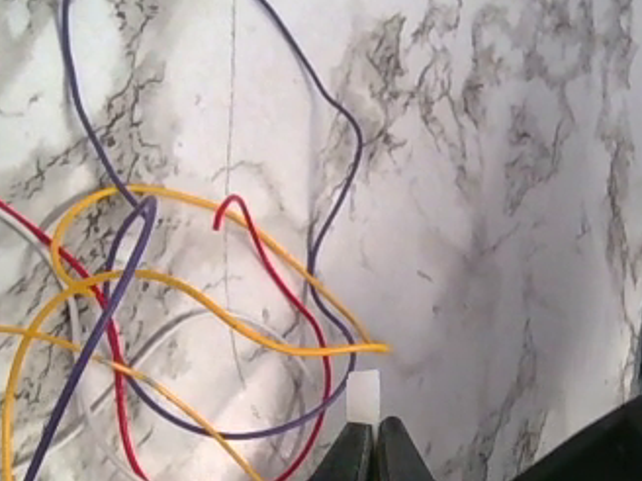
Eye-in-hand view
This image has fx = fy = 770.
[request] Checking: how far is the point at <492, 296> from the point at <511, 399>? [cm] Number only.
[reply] 4.7
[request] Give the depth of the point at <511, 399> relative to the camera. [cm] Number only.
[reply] 32.4
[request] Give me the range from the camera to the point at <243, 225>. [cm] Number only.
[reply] 26.1
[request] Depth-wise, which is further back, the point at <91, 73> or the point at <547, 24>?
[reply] point at <547, 24>
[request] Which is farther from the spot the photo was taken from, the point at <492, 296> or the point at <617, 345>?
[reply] point at <617, 345>
